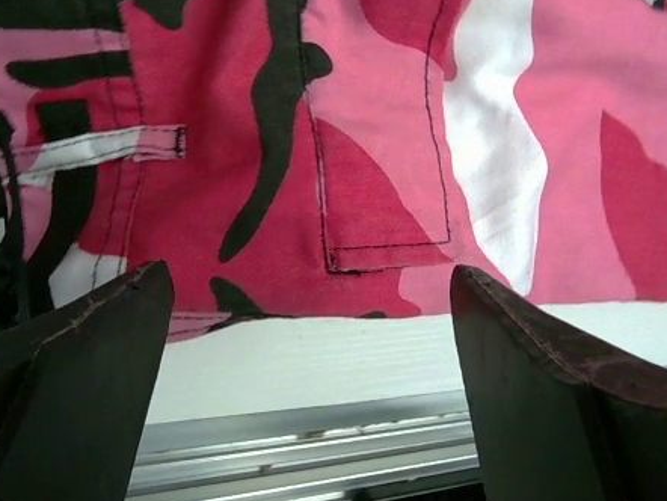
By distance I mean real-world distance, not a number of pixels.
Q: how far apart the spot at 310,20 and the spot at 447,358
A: 191 mm
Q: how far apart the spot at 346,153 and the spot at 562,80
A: 92 mm
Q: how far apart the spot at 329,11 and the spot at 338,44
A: 11 mm
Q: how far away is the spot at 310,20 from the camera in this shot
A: 186 mm
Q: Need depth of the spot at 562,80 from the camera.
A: 221 mm
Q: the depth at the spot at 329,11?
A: 188 mm
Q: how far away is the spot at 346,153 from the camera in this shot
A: 195 mm
